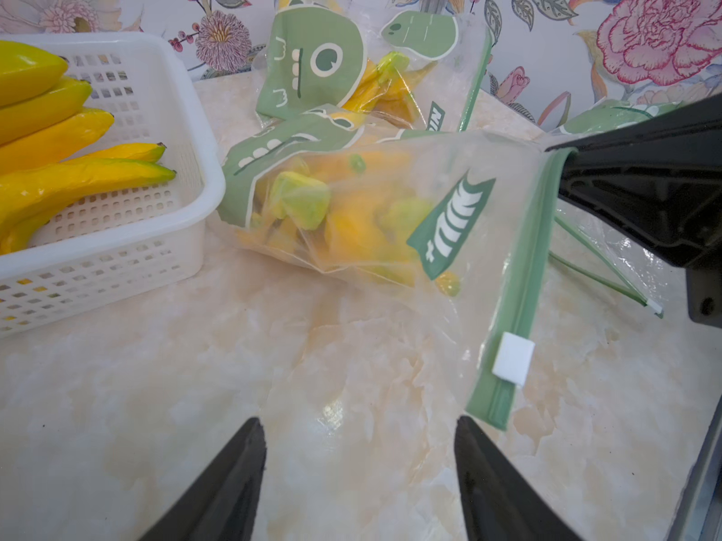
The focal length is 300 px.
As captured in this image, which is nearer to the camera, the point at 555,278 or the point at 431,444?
the point at 431,444

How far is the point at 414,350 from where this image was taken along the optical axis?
27.8 centimetres

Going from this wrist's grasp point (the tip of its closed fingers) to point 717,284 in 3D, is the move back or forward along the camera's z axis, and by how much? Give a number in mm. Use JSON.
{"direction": "forward", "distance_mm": 30}

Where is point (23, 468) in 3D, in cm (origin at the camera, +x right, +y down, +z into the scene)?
(-21.6, 11.9, 19.7)

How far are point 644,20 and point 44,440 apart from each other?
2.675ft

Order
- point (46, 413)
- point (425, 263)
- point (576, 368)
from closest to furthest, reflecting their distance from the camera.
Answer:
point (425, 263)
point (46, 413)
point (576, 368)

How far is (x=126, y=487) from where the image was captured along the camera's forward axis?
200 millimetres

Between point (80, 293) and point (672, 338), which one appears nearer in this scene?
point (80, 293)

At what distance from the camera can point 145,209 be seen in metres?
0.314

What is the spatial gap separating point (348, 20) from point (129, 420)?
451 mm

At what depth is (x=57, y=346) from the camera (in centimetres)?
23.8

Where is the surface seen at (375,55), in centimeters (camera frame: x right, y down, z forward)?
(1.8, -24.8, 36.7)

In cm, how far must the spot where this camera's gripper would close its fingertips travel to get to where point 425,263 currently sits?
7.0

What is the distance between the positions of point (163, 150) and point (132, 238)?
0.210 m

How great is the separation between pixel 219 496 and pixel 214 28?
591 millimetres

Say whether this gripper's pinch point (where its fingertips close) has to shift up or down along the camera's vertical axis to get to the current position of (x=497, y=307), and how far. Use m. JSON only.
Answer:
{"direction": "up", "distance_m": 0.036}

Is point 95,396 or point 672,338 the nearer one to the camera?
point 95,396

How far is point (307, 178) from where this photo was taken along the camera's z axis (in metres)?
0.213

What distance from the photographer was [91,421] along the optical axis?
0.216m

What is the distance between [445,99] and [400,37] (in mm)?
98

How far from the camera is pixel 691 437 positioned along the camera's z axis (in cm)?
27.1

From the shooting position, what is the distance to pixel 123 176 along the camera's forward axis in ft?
0.951

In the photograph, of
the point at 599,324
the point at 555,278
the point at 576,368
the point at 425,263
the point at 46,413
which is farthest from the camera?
the point at 555,278

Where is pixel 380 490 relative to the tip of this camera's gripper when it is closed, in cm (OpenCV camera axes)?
(1.4, 9.8, 12.2)

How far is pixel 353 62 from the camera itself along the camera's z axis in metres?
0.365

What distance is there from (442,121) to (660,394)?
1.177 ft

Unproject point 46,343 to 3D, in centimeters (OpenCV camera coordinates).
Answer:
(-24.6, 5.3, 23.8)
